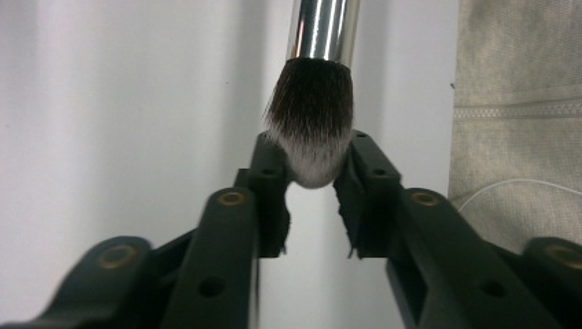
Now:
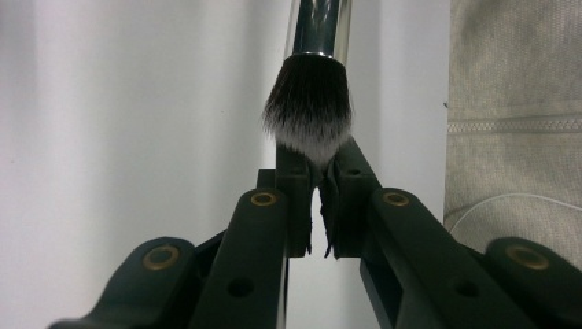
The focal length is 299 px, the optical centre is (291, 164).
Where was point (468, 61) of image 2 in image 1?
[474, 47]
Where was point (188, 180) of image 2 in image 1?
[192, 151]
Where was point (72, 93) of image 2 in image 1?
[77, 58]
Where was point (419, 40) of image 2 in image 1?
[428, 21]
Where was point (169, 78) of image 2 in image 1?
[177, 47]
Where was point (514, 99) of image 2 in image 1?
[519, 85]
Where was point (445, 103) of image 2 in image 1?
[452, 84]
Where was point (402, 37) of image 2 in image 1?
[411, 17]
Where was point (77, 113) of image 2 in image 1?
[82, 78]
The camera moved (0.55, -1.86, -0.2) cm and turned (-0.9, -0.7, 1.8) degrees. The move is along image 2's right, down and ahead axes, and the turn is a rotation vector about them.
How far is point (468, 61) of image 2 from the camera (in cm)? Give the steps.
In image 1: (474, 47)
Lens distortion: small
With the camera's turn undone = (474, 47) rotated by (0.9, 0.7, -1.8) degrees = (476, 35)
Disparity in y = 35 - 61 = -26 px
Pixels from centre = 35 - 164 = -129 px
Depth = (focal length * move down - pixels from centre * move ahead) / disparity = (299 * (-1.86) - (-129) * (-0.2)) / (-26) = (-556.14 - 25.8) / (-26) = -581.94 / (-26) = 22.4 cm
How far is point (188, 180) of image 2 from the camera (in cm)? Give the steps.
In image 1: (192, 151)
Lens distortion: small
With the camera's turn undone = (192, 151) rotated by (0.9, 0.7, -1.8) degrees = (196, 149)
Disparity in y = 149 - 180 = -31 px
Pixels from centre = 149 - 164 = -15 px
Depth = (focal length * move down - pixels from centre * move ahead) / disparity = (299 * (-1.86) - (-15) * (-0.2)) / (-31) = (-556.14 - 3) / (-31) = -559.14 / (-31) = 18.0 cm
